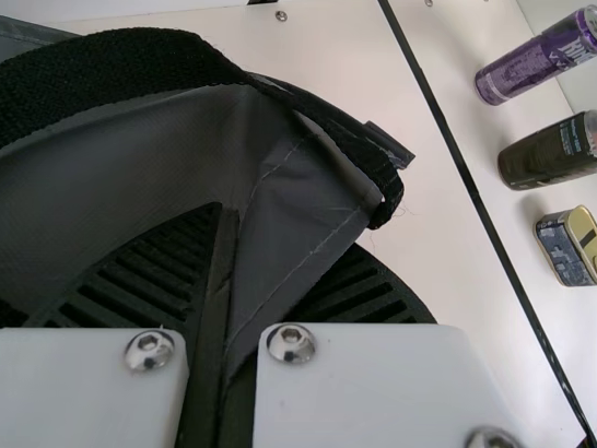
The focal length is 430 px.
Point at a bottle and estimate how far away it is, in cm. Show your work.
Location: (584, 144)
Edge pixels: (556, 122), (571, 178)
Span in the image = sqrt((571 - 556)^2 + (178 - 122)^2) = 58 px
Real span ≈ 6.9 cm
Distance = focal length * real span / span in the image = 430 * 6.9 / 58 = 51.2 cm
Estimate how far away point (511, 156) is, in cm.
56.0
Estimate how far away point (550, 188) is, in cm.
60.5
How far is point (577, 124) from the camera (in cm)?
47.8
